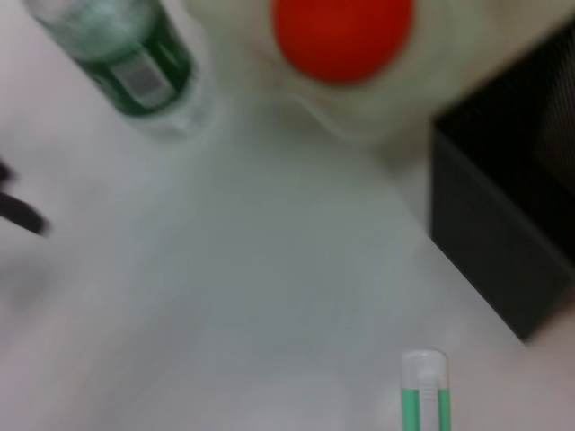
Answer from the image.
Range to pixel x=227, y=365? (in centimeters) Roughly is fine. Around 29 centimeters.
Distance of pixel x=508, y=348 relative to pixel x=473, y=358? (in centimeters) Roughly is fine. Just about 2 centimeters.
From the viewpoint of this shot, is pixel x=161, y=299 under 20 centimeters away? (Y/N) N
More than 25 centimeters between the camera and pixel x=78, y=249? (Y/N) Y
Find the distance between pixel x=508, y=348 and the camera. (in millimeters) Its depth is about 270 millimeters.
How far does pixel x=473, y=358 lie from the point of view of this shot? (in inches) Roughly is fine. I'd estimate 11 inches.
